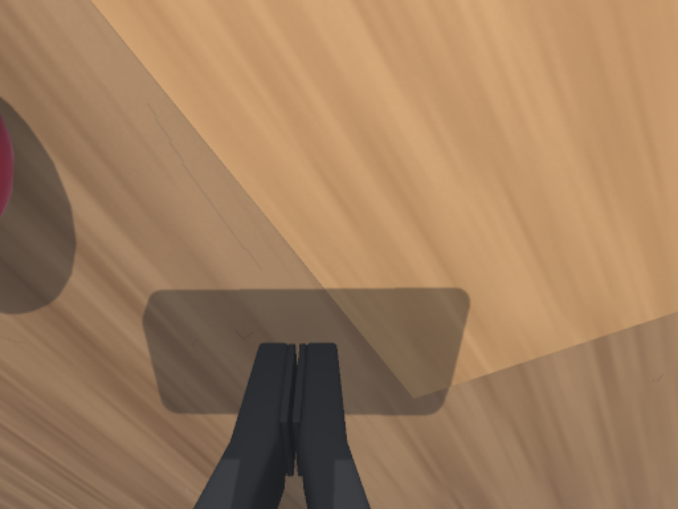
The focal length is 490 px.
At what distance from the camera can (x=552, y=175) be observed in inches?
3.76

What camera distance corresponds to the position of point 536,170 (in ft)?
0.311

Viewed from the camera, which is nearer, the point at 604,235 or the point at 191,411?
the point at 604,235

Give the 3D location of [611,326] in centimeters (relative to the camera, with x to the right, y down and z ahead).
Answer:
(6.6, 1.8, 11.9)

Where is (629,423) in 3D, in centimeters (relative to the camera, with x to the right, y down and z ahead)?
(8.5, 4.9, 14.3)

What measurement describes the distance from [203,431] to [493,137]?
0.402 feet

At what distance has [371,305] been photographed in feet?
0.386

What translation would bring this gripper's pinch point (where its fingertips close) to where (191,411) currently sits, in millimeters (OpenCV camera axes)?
(-36, 21, 36)

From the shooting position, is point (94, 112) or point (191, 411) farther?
point (191, 411)

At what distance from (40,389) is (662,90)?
0.558 feet

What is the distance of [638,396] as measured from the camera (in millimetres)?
135

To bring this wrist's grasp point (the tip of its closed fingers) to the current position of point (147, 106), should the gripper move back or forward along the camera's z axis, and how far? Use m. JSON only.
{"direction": "back", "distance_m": 0.020}

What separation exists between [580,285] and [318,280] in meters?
0.060

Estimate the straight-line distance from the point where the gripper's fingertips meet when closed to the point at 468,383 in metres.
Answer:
0.051

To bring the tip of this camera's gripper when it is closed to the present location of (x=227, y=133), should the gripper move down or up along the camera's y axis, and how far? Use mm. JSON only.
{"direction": "up", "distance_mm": 50}

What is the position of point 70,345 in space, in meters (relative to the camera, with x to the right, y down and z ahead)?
(-0.072, 0.024, 0.132)

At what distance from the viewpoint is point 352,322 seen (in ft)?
0.399

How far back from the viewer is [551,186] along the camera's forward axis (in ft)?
0.318

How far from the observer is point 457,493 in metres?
0.170

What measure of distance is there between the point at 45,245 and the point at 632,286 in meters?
0.134

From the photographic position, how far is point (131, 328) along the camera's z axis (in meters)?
0.127

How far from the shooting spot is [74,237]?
0.110 meters

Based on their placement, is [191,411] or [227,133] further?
[191,411]

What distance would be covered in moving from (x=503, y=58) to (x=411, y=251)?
0.043m
